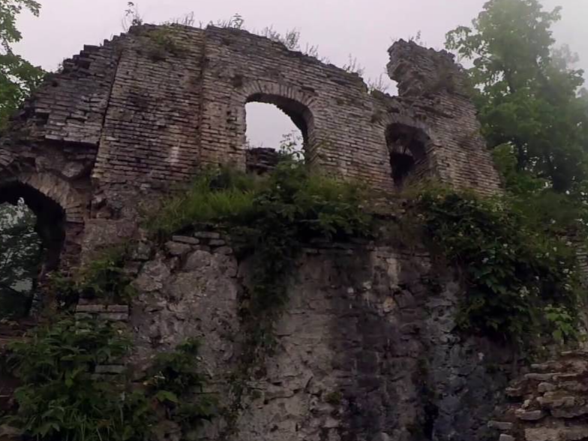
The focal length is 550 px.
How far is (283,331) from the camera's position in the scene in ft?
19.0

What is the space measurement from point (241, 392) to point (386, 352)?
1696mm

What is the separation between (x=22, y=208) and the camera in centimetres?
1359

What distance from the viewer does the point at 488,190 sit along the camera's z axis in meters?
9.73

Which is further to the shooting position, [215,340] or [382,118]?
[382,118]

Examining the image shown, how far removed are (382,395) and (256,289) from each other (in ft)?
5.82

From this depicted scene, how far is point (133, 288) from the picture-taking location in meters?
5.45

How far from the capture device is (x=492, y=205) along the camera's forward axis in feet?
24.3

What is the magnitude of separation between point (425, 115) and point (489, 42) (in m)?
8.37

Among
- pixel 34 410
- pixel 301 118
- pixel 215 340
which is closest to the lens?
pixel 34 410

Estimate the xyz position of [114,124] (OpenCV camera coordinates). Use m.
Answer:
(-2.33, -1.24, 7.05)

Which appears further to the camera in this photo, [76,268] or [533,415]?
[76,268]

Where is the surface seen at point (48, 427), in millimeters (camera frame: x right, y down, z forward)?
(-1933, 1626, 4278)

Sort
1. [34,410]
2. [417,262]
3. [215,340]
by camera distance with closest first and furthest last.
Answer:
1. [34,410]
2. [215,340]
3. [417,262]

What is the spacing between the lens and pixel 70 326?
4.85 m

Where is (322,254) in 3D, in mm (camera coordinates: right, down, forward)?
(322, 383, 6190)

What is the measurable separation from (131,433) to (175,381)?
64 centimetres

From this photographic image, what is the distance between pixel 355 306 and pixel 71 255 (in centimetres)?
340

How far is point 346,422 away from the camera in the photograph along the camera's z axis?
5.68 metres

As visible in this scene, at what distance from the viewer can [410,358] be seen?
6.17 m

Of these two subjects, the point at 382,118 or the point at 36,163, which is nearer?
the point at 36,163

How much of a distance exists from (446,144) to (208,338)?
6.05m

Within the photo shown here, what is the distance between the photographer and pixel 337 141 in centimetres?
850
